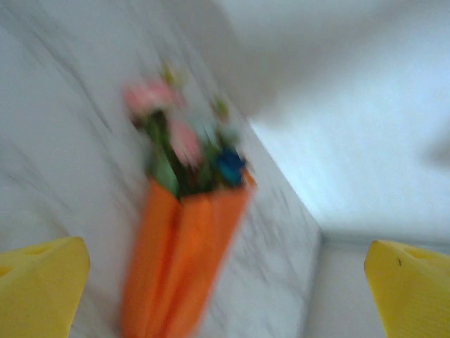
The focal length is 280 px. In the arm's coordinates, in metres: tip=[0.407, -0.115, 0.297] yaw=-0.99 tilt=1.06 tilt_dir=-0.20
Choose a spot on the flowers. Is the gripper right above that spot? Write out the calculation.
Flowers: at (184, 144)
Spot straight below the gripper: (6, 222)
Error right in the image: about 0.183 m
Error up in the image: about 0.106 m
Image right, in the arm's axes = (cos(yaw), sin(yaw)) = (cos(-0.99), sin(-0.99)) = (0.549, -0.836)
Image up, in the arm's axes = (-sin(yaw), cos(yaw)) = (0.836, 0.549)
Move = error right * image right + error up * image up = 0.183 * (0.549, -0.836) + 0.106 * (0.836, 0.549) = (0.189, -0.095) m
Goal = tip + move = (0.407, -0.115) + (0.189, -0.095) = (0.596, -0.210) m
Length of the move = sqrt(0.189^2 + (-0.095)^2) = 0.212 m
Lined up (within 0.02 m)? 0.212 >= 0.02, so no
